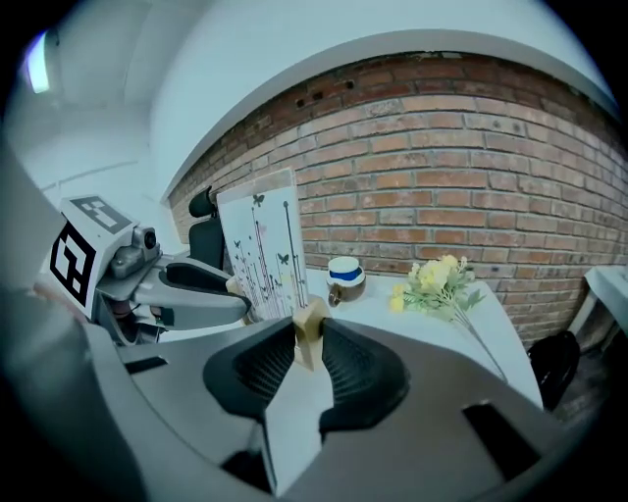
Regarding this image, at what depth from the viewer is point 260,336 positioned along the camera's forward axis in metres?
0.072

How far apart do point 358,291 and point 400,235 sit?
261 mm

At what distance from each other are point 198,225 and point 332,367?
3.799 ft

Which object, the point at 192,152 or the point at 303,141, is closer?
the point at 303,141

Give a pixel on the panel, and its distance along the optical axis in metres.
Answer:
(263,244), 0.104 metres

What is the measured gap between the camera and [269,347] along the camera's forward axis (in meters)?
0.072

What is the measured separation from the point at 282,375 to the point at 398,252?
19.93 inches

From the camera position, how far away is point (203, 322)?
9.3 cm

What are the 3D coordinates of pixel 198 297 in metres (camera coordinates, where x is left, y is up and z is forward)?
(0.086, -0.038, 0.093)

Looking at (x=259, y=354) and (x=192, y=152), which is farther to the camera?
(x=192, y=152)

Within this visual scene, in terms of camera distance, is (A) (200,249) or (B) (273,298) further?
(A) (200,249)

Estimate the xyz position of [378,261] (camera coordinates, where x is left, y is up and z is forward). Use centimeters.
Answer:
(-24.1, -4.9, 51.7)

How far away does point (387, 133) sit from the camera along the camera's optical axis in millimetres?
353

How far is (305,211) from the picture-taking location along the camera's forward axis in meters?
0.591

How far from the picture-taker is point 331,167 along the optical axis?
0.477 metres

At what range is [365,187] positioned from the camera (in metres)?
0.449

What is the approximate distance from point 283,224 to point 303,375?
0.237 meters

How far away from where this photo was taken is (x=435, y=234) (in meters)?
0.390
